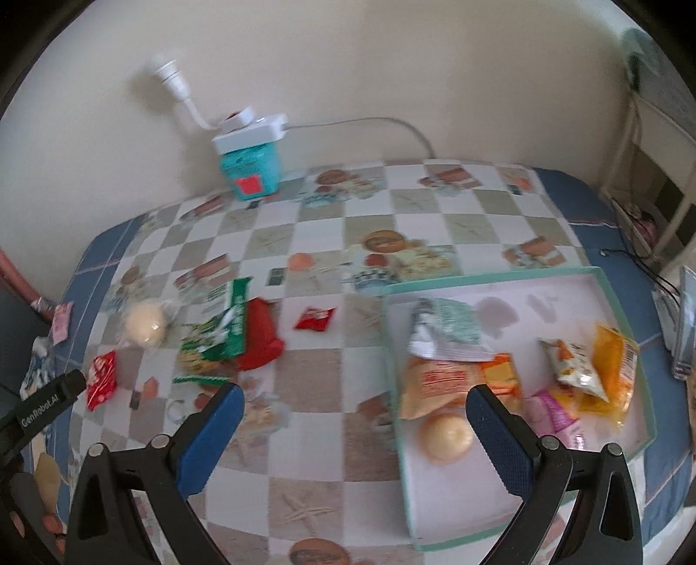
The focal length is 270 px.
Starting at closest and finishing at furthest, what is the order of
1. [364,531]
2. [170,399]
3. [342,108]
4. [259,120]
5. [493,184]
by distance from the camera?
[364,531] → [170,399] → [259,120] → [342,108] → [493,184]

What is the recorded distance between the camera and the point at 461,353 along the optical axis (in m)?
0.197

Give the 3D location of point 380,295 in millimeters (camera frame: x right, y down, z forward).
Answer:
(29, -11, 277)

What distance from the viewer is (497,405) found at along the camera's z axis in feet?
0.269

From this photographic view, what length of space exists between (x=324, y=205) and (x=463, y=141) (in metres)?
0.281

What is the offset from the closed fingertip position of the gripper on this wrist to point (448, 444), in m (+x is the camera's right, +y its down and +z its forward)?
(0.067, 0.062, 0.035)

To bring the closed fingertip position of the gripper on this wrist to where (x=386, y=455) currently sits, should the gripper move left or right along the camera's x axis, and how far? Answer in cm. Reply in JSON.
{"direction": "right", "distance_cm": 2.7}

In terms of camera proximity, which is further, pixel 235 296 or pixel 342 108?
pixel 342 108

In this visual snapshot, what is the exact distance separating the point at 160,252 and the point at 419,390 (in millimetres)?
450

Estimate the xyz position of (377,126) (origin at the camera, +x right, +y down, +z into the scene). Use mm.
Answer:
(41, -297, 368)

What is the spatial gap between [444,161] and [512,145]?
158 millimetres

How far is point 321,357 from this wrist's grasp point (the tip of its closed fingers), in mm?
123

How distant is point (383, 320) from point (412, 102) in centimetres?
35.2

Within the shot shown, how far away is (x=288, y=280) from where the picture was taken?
0.986ft

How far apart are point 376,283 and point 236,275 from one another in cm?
17.5

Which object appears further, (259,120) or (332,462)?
(259,120)

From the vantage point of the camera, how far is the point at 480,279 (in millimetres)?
248

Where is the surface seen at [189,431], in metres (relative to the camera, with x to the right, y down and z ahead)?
(-0.052, 0.040, 0.068)

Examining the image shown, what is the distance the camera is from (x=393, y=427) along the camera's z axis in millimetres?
209

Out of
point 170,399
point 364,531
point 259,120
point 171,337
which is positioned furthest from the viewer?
point 259,120

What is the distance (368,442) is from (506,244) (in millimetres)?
284

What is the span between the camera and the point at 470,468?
17.9 centimetres

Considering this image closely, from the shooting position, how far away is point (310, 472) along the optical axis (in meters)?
0.193

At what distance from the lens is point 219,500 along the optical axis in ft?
0.584

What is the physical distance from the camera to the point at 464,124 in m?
0.355

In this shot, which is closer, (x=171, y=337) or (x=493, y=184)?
(x=171, y=337)

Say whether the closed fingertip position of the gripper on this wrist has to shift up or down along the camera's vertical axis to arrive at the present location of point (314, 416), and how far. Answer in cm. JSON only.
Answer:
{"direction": "down", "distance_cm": 6.0}
